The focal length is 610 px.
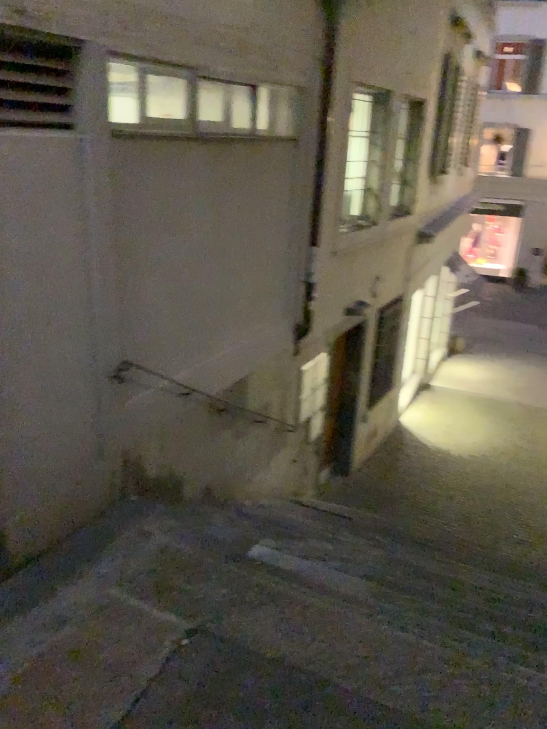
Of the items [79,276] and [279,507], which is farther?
[279,507]

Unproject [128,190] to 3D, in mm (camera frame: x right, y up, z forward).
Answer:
(-737, 848, 3100)

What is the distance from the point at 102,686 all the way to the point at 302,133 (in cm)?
412

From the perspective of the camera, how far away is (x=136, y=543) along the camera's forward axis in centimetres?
262

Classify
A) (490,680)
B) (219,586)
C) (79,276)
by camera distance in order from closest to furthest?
(490,680) < (219,586) < (79,276)

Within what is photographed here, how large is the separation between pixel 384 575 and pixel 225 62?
2986 millimetres

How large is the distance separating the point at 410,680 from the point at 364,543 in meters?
2.39

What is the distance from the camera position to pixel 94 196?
2.89 meters

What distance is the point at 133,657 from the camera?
165cm

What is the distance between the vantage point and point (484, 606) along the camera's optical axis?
2.84 metres

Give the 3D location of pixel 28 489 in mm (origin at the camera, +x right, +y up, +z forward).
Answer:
(-1155, -632, 2871)

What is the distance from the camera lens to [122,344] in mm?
3311

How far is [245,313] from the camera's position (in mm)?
4488

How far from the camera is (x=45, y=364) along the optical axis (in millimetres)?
2834

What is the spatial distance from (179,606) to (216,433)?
2.55 meters

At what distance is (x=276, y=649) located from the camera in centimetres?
172

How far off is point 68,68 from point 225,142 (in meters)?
1.27

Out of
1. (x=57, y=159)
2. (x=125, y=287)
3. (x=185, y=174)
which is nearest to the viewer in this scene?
(x=57, y=159)

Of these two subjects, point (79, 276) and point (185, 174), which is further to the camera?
point (185, 174)

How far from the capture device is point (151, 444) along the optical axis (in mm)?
3707

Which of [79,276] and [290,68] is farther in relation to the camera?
[290,68]

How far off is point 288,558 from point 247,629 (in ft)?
3.56

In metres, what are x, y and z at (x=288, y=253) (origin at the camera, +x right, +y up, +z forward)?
(0.13, 0.84, 4.94)
